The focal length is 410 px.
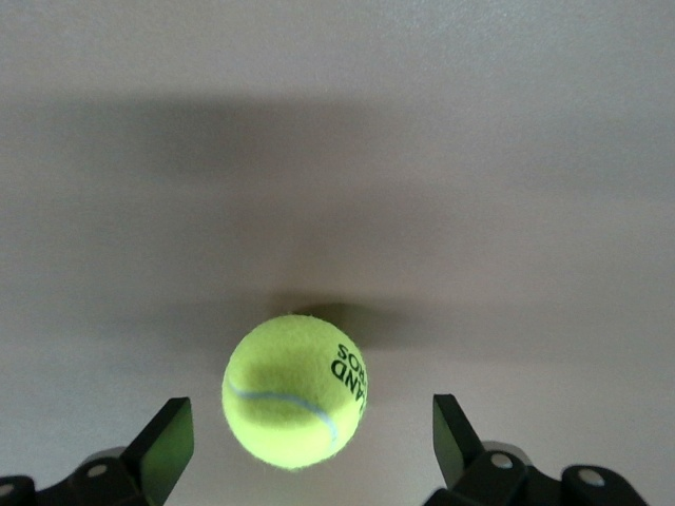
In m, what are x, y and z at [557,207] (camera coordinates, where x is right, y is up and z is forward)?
(0.098, 0.022, 0.184)

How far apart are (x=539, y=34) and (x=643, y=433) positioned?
0.235 m

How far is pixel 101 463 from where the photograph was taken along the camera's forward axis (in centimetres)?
10.5

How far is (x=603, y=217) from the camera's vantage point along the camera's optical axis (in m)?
0.185

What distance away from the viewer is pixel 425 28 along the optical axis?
6.10 inches

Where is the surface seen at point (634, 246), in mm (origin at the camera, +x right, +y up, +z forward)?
(139, 4, 191)

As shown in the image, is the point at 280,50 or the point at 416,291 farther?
the point at 416,291

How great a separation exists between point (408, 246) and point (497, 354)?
0.269ft

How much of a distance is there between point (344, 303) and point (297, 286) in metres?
0.025

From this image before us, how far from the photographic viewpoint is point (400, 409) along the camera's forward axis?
236 millimetres

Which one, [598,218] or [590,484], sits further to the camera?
[598,218]

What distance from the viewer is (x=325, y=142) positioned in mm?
174

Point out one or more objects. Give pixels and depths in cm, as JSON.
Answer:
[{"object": "fuzzy yellow-green felt tennis ball", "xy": [293, 391], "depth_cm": 15.8}]

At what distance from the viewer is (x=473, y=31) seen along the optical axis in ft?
0.508

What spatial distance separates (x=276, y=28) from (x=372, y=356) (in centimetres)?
16.2

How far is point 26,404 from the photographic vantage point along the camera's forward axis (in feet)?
0.784

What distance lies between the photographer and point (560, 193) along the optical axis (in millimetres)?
181

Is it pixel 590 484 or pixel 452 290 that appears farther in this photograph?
pixel 452 290
